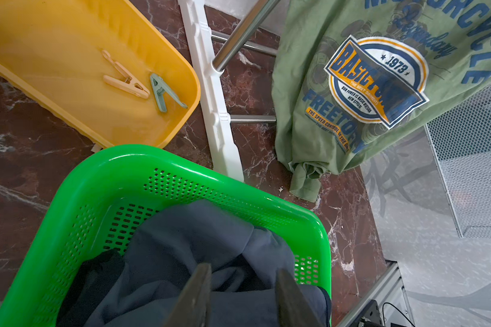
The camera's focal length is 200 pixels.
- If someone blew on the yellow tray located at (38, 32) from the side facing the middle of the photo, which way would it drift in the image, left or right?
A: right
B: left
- B: left
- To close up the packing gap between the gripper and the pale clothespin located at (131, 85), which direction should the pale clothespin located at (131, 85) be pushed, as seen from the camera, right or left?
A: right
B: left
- A: right
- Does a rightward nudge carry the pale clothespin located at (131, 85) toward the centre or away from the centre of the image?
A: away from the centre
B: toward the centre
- B: toward the centre
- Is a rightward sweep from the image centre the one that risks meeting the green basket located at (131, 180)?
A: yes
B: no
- B: no
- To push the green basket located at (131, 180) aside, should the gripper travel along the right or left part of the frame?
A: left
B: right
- A: left
